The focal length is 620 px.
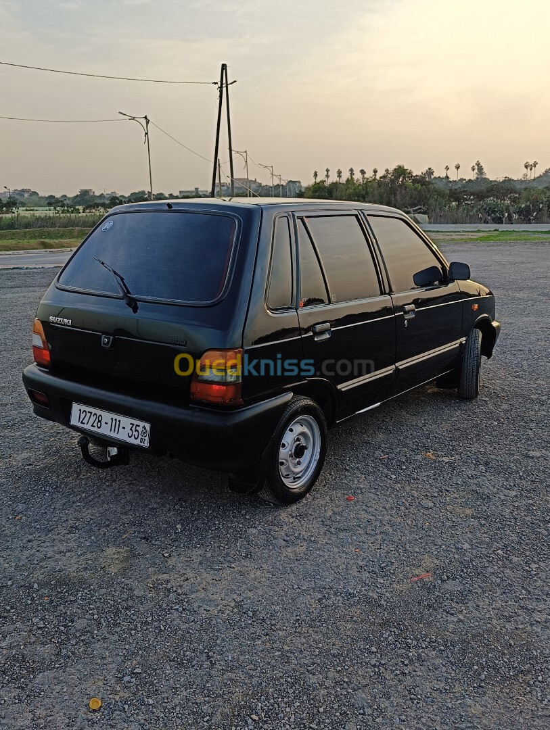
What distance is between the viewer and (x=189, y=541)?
3.28m

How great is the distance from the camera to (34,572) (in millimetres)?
2996

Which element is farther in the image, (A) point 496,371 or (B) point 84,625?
(A) point 496,371

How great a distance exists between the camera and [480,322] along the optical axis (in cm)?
577

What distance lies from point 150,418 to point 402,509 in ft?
5.15

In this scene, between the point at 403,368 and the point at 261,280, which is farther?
the point at 403,368

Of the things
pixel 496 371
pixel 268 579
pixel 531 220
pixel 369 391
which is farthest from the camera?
pixel 531 220

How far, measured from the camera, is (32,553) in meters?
3.16

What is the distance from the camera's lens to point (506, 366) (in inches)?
272

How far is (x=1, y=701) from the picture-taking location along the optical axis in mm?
2207

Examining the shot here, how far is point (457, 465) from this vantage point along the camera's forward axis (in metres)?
4.27

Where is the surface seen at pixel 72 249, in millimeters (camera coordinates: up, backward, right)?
(5423, -28922, -9487)

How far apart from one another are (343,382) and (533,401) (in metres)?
2.52

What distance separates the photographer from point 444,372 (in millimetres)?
5410

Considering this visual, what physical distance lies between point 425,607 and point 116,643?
1329 mm

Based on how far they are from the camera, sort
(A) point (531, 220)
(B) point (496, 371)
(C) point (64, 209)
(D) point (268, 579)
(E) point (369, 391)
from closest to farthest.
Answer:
(D) point (268, 579), (E) point (369, 391), (B) point (496, 371), (A) point (531, 220), (C) point (64, 209)

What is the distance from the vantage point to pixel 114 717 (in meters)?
2.13

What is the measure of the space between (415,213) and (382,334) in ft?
138

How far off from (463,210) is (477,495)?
139 ft

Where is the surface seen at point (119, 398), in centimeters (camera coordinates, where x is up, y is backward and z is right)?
(-18, -340, -86)

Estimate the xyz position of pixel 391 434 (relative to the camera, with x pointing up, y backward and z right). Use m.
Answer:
(-0.55, -4.84, 0.91)

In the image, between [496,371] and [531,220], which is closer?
[496,371]

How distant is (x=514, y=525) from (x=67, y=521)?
2.51 metres
